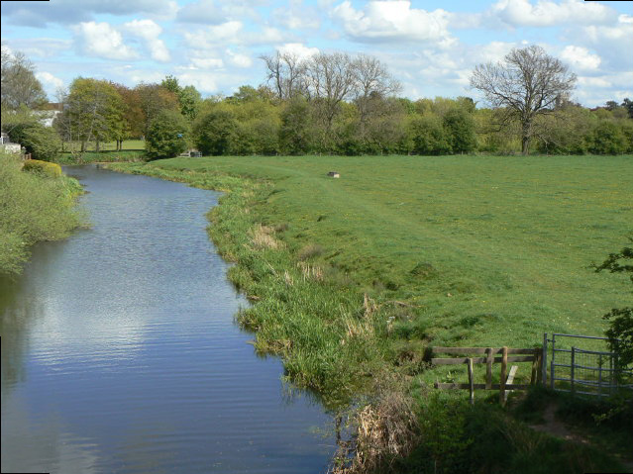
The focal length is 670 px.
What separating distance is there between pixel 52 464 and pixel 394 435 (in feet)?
22.1

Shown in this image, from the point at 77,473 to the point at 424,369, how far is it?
27.4ft

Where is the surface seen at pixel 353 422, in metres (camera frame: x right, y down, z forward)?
(0.78, 3.93, 14.22)

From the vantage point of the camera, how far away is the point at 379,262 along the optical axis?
26311 millimetres

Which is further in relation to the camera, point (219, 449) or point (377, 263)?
point (377, 263)

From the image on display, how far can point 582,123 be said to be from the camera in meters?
66.2

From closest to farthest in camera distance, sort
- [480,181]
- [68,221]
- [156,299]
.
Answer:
[156,299], [68,221], [480,181]

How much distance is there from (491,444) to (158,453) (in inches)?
266

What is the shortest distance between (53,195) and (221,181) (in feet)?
107

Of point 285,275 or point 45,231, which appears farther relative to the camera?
point 45,231

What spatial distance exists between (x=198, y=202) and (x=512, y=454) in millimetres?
47461

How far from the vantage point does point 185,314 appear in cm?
2408

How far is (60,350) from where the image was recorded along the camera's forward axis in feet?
64.8

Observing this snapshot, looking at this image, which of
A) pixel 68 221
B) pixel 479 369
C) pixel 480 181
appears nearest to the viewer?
pixel 479 369

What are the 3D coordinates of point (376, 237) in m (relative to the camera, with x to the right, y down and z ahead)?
(2.78, 0.00, 30.89)

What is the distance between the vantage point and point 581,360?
15535 mm

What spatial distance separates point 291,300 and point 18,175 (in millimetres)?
17025

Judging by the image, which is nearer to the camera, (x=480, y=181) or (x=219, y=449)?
(x=219, y=449)

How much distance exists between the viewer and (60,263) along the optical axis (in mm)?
31696

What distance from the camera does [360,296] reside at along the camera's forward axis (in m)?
23.4

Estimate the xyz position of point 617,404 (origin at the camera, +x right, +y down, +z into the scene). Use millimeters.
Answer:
(4872, 2709, 10840)

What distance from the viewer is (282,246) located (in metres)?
33.3

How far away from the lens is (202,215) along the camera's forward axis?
48.8 metres
